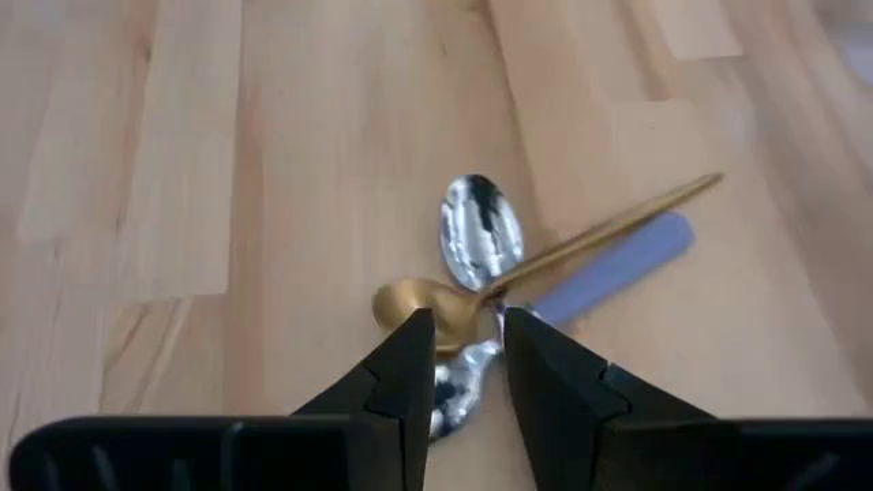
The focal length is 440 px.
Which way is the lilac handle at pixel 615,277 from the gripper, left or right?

Right.

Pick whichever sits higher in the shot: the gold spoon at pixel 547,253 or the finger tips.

The gold spoon at pixel 547,253.

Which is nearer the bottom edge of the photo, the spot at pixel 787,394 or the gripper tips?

The spot at pixel 787,394.

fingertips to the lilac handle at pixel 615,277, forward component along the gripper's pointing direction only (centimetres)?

About 7.6 cm.

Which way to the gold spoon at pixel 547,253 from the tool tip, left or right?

Right.

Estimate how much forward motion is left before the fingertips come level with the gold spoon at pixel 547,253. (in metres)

About 0.084 m.

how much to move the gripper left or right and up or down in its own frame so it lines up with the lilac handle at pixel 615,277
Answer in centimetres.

6.7 cm to the right, 2.2 cm down.

